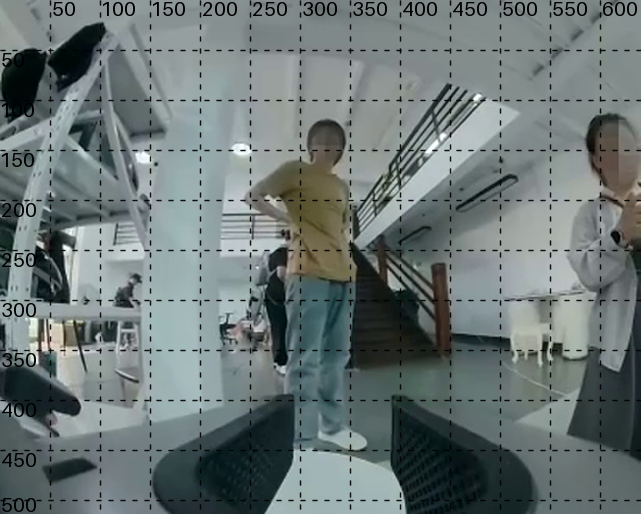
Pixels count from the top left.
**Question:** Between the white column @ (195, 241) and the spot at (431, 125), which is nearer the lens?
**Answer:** the white column @ (195, 241)

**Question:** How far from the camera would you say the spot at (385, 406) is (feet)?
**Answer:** 5.0 feet

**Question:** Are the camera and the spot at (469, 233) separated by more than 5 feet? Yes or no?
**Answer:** yes

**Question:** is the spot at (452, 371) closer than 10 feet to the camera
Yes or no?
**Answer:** yes

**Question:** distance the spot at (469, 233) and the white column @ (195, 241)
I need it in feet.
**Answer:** 14.1 feet

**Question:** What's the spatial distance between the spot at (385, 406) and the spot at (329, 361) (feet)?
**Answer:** 2.7 feet

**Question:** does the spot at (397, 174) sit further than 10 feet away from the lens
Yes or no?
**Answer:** yes

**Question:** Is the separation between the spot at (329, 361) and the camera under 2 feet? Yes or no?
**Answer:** no

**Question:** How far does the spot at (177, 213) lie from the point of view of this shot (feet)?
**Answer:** 2.6 feet

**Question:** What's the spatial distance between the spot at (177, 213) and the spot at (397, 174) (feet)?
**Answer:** 14.3 feet

